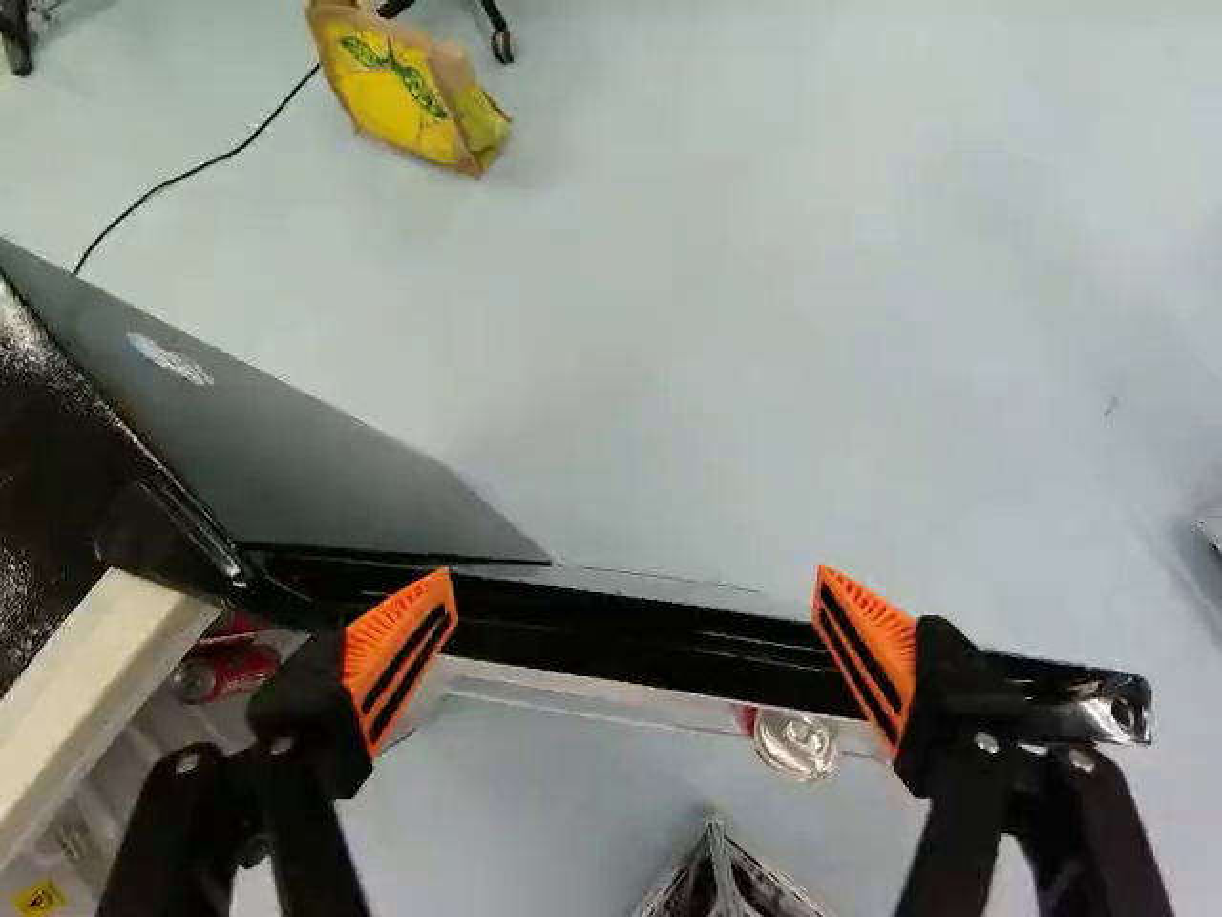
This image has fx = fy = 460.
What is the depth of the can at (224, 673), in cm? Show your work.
True size ≈ 5.5 cm
Edge pixels: (218, 649), (230, 693)
Apparent size = sqrt((230 - 218)^2 + (693 - 649)^2) = 46 px
Distance = focal length * true size / apparent size = 460 * 5.5 / 46 = 55.0 cm
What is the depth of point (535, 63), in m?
1.332
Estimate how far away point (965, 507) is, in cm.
99.8
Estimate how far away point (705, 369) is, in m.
1.105
